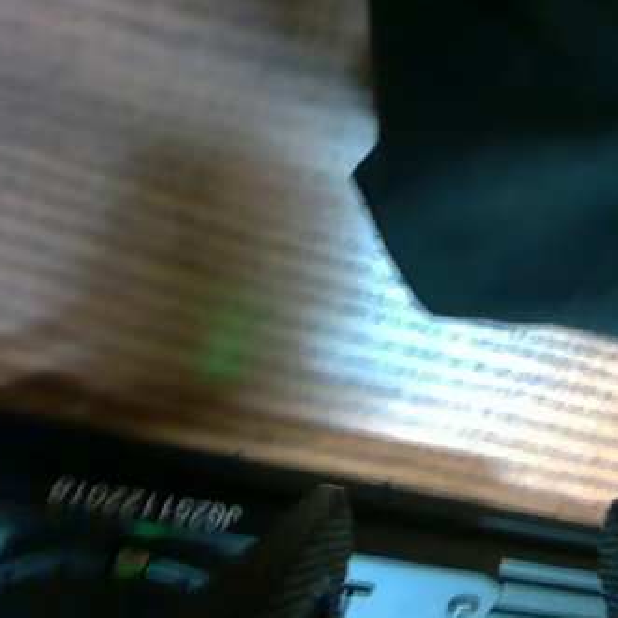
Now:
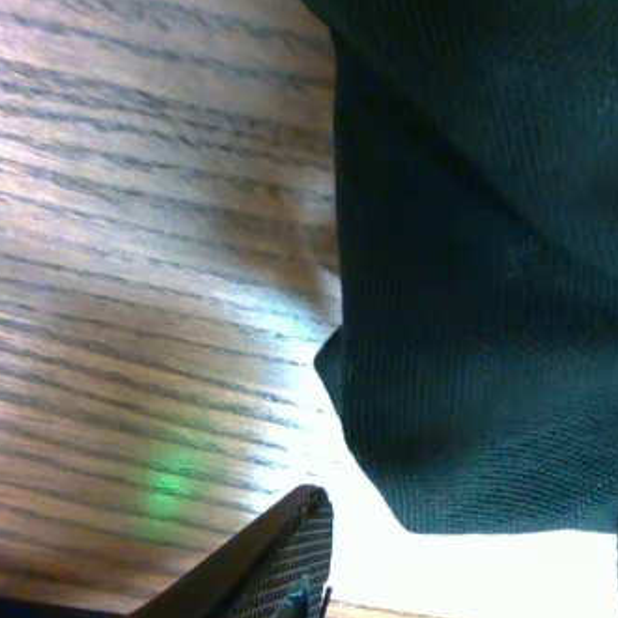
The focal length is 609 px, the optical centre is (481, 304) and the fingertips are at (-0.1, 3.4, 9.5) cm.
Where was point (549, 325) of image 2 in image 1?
[550, 122]
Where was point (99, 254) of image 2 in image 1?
[165, 96]
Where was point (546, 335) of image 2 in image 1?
[547, 130]
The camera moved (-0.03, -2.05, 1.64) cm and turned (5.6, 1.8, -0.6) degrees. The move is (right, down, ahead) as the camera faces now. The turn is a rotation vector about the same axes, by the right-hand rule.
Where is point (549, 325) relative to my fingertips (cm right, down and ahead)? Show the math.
Same point in image 1: (550, 122)
Lens distortion: small
Without the rotation = (550, 122) rotated by (-5.6, -1.8, 0.6) degrees = (531, 186)
Disparity in y = 186 − 325 = -139 px
Pixels from centre = 186 − 304 = -118 px
Depth = (focal length × move down − pixels from centre × move ahead) ÷ disparity = (609 × (-2.05) − (-118) × 1.64) ÷ (-139) = (-1248.45 − (-193.52)) ÷ (-139) = -1054.93 ÷ (-139) = 7.6 cm
Right of the camera = (x − centre x) × depth ÷ focal length = (549 − 481) × 7.6 ÷ 609 = 0.8 cm
Down from the camera = (y − centre y) × depth ÷ focal length = (325 − 304) × 7.6 ÷ 609 = 0.3 cm
From the fingertips = (right, down, depth) − fingertips = (0.8, 0.3, 7.6) − (-0.1, 3.4, 9.5) = (0.9, -3.1, -1.9) cm
Would the fingertips close on that exact spot? no
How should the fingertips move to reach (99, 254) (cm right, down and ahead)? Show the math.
Same point in image 1: (165, 96)
Lens distortion: small
Without the rotation = (165, 96) rotated by (-5.6, -1.8, 0.6) degrees = (152, 154)
Disparity in y = 154 − 254 = -100 px
Pixels from centre = 154 − 304 = -150 px
Depth = (focal length × move down − pixels from centre × move ahead) ÷ disparity = (609 × (-2.05) − (-150) × 1.64) ÷ (-100) = (-1248.45 − (-246)) ÷ (-100) = -1002.45 ÷ (-100) = 10.0 cm
Right of the camera = (x − centre x) × depth ÷ focal length = (99 − 481) × 10.0 ÷ 609 = -6.3 cm
Down from the camera = (y − centre y) × depth ÷ focal length = (254 − 304) × 10.0 ÷ 609 = -0.8 cm
From the fingertips = (right, down, depth) − fingertips = (-6.3, -0.8, 10.0) − (-0.1, 3.4, 9.5) = (-6.2, -4.2, 0.5) cm
Would the fingertips close on that exact spot? no
